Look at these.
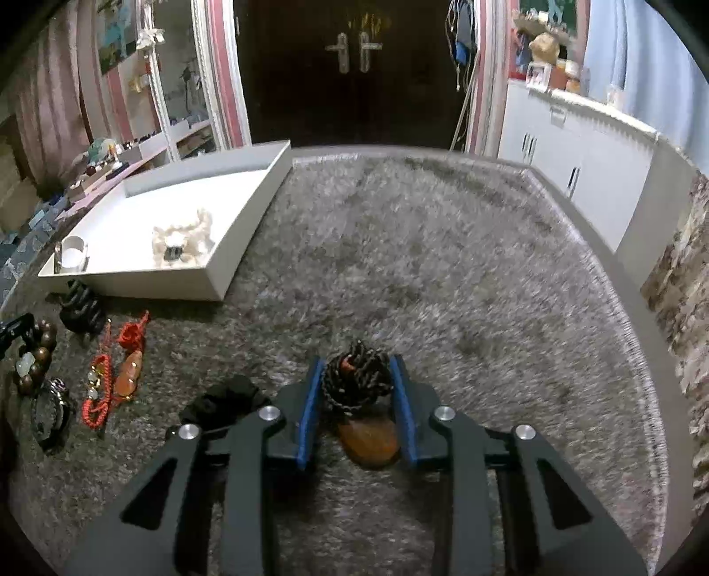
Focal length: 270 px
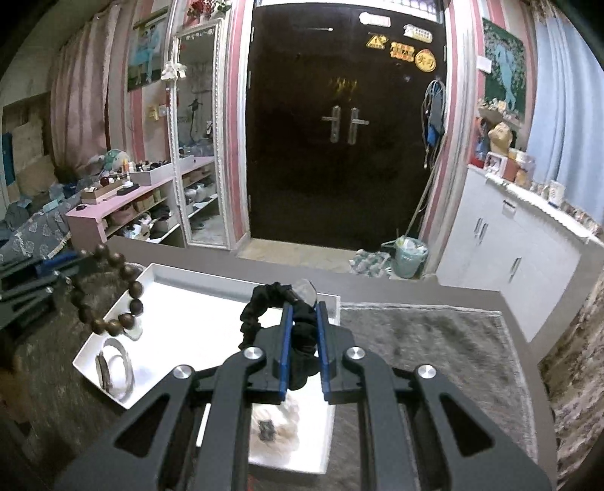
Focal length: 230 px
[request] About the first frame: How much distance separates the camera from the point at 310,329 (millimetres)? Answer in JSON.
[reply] {"estimate_mm": 158}
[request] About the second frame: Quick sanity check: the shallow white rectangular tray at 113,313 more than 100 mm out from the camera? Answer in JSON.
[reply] {"estimate": true}
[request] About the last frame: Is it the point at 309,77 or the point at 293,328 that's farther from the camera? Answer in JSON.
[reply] {"estimate": "point at 309,77"}
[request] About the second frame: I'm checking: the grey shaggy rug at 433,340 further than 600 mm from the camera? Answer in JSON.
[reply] {"estimate": false}
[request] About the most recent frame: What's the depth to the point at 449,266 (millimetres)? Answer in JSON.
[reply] {"estimate_mm": 1347}
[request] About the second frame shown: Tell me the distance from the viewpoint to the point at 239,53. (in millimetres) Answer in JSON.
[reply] {"estimate_mm": 1154}
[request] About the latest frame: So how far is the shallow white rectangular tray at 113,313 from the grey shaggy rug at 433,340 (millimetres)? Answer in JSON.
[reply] {"estimate_mm": 494}
